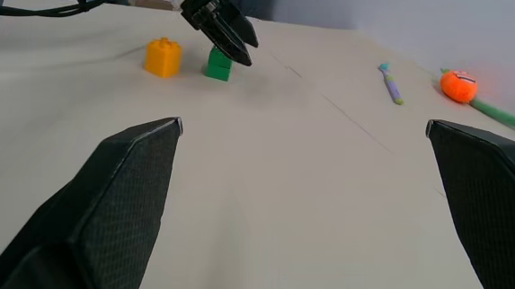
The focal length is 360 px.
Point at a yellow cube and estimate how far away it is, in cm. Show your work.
Pixel: (164, 52)
Opposite edges: (163, 38), (163, 77)
Size in pixels = 77 - 38 = 39 px
Physical size ≈ 4.7 cm
Depth = focal length × physical size / size in pixels = 360 × 4.7 / 39 = 43.4 cm
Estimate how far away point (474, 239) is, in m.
0.08
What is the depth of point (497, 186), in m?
0.07
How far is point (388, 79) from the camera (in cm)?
66.6
